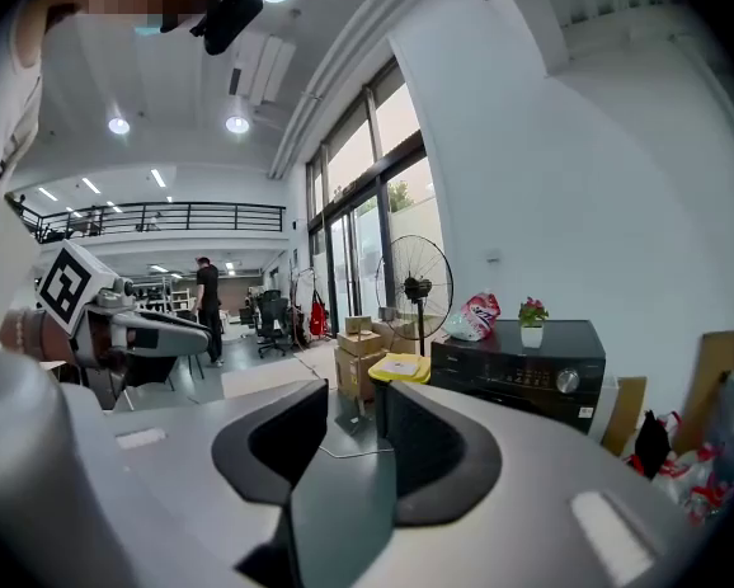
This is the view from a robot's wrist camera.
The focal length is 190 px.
Checking: how far is the point at (329, 229) from my camera right now? -> 3.41 m
The point at (278, 172) or the point at (245, 372): which one is farther away from the camera? -> The point at (278, 172)
Say which is more distant from the camera: the point at (259, 221) or the point at (326, 273). -> The point at (259, 221)
